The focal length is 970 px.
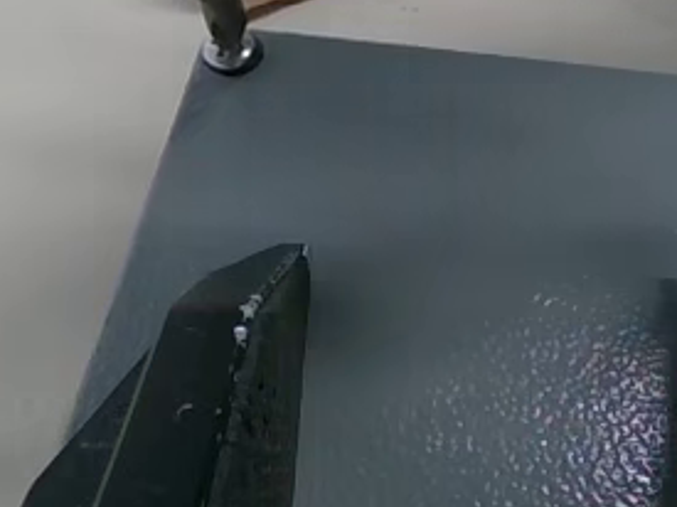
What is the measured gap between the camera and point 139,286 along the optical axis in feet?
0.334

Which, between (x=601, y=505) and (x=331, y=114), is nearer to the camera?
(x=601, y=505)

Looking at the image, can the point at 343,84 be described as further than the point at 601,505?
Yes

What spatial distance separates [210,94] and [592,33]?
0.348ft

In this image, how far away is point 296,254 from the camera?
0.096 meters

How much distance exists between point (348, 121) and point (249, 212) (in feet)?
0.057

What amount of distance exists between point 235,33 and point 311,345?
0.138 ft

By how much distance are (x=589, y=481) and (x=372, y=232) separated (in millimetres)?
33

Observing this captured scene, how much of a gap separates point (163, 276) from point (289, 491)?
0.027 meters

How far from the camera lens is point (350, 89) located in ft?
0.381

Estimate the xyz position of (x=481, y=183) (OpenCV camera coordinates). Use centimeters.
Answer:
(1.6, -0.8, 10.5)

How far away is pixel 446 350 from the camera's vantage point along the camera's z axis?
0.096m

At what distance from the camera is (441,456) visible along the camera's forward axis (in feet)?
0.297

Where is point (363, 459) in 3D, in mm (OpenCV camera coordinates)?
(2, 19, 91)

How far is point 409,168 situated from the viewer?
10.6 cm

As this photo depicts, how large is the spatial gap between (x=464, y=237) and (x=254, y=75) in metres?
0.034

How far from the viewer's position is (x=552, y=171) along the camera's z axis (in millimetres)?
106

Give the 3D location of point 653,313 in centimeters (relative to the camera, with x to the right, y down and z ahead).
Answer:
(3.2, 0.6, 9.7)

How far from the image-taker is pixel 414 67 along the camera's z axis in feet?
0.379

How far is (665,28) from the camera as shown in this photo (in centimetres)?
19.3
